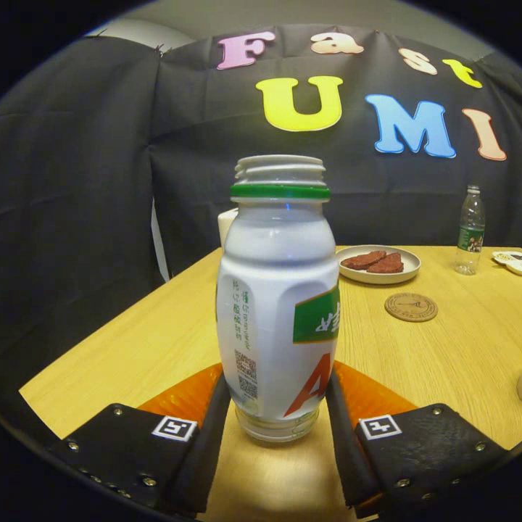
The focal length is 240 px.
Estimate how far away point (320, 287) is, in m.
0.086
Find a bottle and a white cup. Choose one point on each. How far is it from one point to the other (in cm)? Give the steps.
Bottle: at (277, 301), depth ≈ 8.3 cm
White cup: at (225, 218), depth ≈ 41.9 cm
Gap across the image ≈ 16.0 cm
Depth gap = 41.9 - 8.3 = 33.6 cm
Straight-line distance = √(gap across the image² + depth gap²) = √(16.0² + 33.6²) = 37.2 cm
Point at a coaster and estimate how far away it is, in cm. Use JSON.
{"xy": [412, 307], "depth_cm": 33.4}
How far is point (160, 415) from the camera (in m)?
0.067
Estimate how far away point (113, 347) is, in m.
0.284
